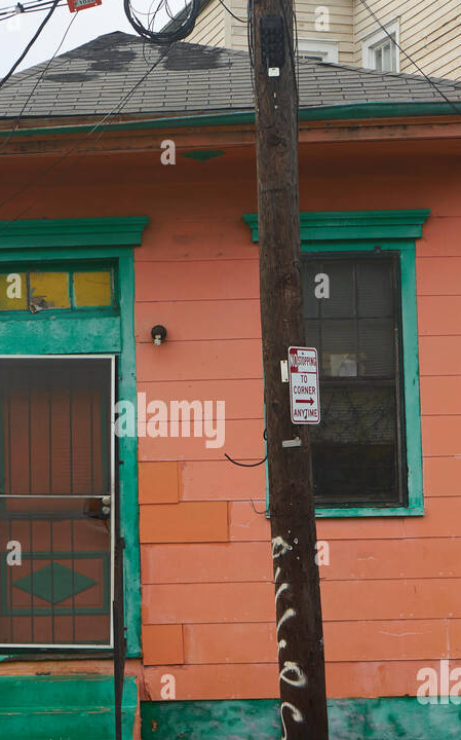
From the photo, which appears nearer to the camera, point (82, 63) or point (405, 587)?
point (405, 587)

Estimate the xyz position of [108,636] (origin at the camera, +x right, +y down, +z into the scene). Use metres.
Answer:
(-0.93, 2.03, 9.48)

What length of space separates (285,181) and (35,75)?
4.03 meters

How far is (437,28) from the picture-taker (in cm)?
1753

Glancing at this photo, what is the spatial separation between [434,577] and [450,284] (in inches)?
87.2

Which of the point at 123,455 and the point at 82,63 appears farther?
the point at 82,63

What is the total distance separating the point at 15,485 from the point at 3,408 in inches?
23.6

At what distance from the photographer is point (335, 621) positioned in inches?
366

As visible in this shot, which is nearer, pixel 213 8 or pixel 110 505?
pixel 110 505

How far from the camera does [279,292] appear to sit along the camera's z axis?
756 cm

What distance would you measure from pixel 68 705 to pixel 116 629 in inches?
34.8

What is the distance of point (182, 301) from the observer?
9.59 m

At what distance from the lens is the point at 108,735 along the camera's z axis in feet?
27.9

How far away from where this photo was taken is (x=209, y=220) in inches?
382

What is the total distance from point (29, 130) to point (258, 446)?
9.40 ft

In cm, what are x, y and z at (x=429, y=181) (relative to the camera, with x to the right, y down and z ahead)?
(151, -142, 980)

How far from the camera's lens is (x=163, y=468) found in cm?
943

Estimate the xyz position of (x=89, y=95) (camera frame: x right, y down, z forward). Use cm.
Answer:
(-111, -215, 1006)

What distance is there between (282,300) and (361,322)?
2283 millimetres

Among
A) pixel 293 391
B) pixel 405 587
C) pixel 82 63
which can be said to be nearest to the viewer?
pixel 293 391

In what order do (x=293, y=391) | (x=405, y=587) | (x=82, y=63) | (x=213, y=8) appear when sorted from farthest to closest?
(x=213, y=8) > (x=82, y=63) > (x=405, y=587) > (x=293, y=391)

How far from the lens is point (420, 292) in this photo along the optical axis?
9.71 meters

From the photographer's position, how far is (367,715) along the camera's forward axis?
30.2 ft
